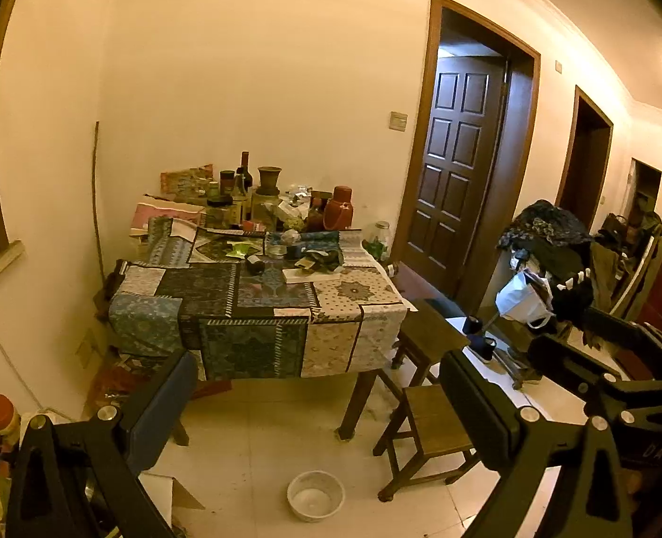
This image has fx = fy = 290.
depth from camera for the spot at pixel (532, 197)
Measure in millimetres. Around 1570 mm.
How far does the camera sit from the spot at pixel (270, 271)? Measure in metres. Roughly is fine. The spot at pixel (270, 271) sits about 0.79 m away.
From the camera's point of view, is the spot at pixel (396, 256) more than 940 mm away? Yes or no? yes
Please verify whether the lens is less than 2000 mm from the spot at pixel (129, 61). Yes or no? yes
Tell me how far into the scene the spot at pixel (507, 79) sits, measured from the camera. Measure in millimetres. About 1353 mm.
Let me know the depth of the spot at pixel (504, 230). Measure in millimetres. 1673 mm or so.
